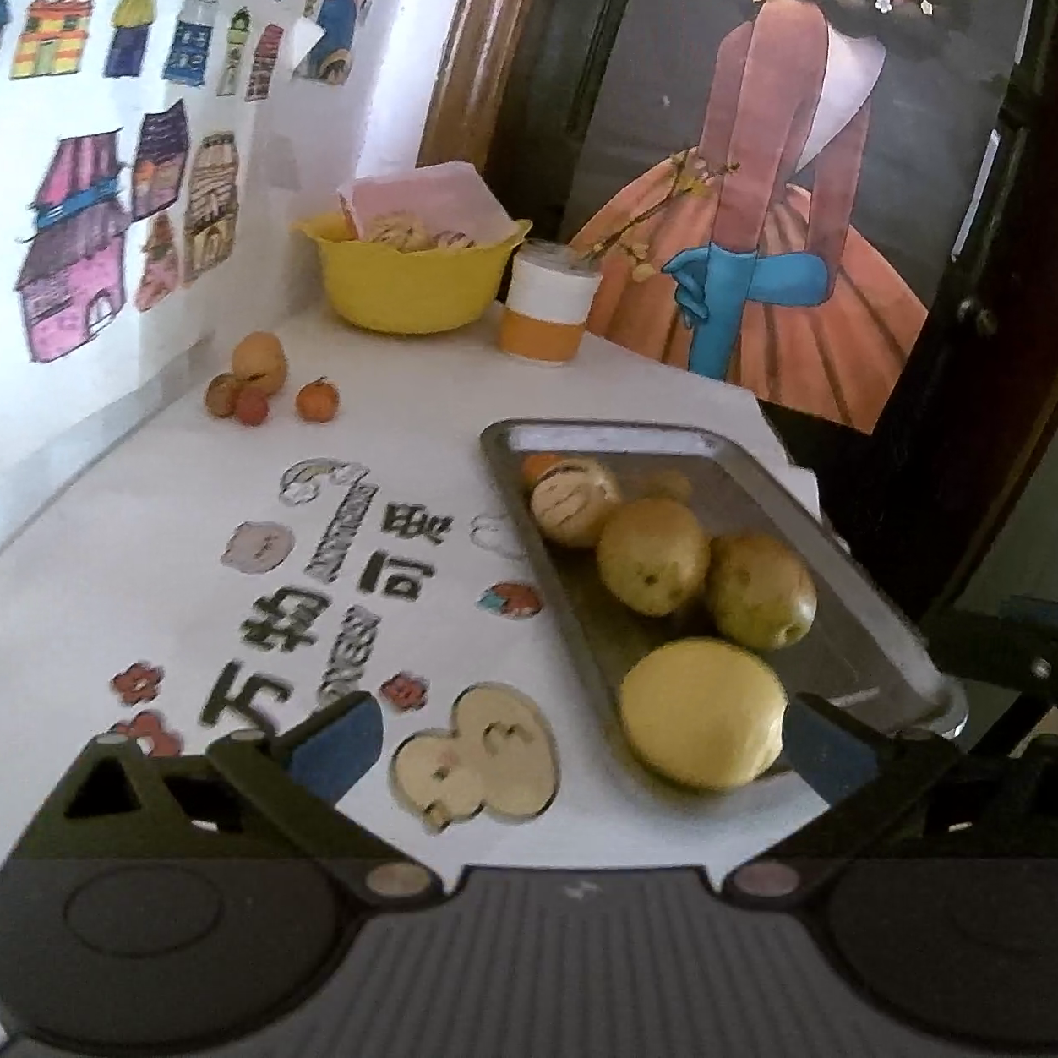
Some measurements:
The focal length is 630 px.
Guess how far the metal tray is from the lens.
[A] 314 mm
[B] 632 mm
A
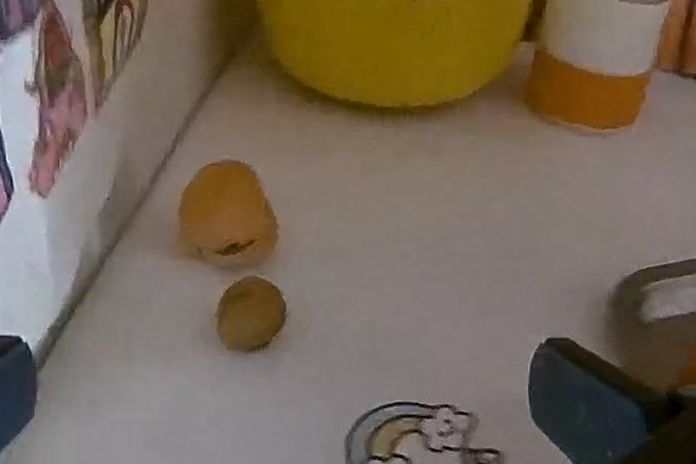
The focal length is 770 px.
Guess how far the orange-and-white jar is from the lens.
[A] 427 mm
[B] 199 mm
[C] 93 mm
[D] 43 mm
A
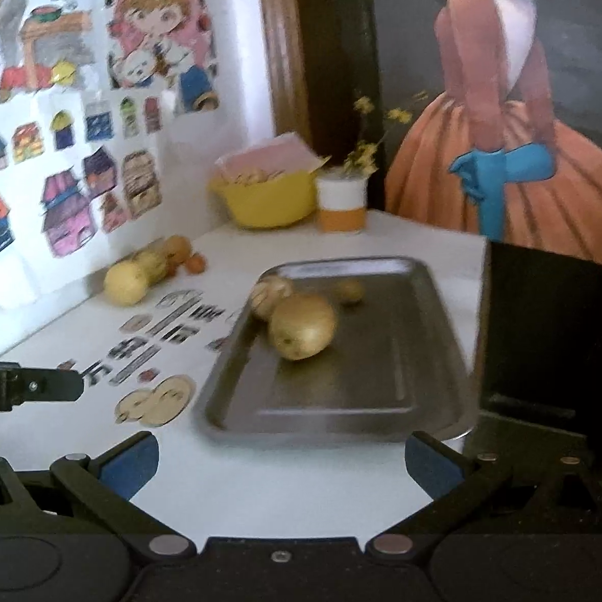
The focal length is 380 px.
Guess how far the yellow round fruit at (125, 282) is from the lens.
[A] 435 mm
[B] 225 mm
A
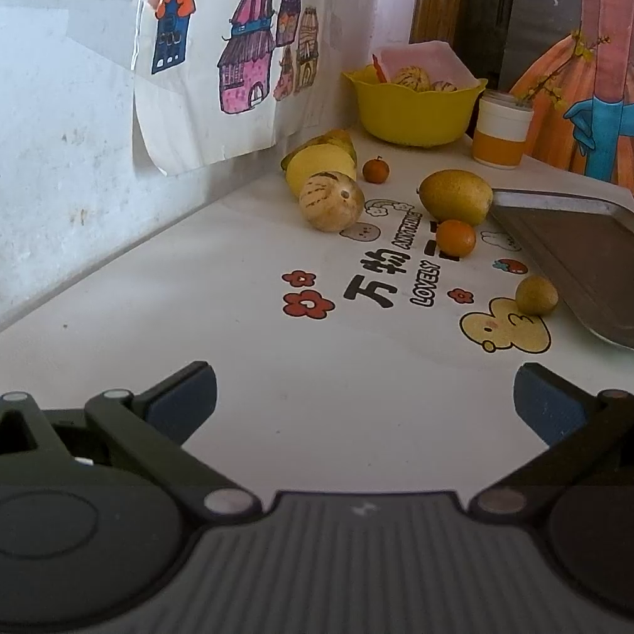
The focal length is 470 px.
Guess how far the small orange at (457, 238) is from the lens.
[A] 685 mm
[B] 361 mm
B
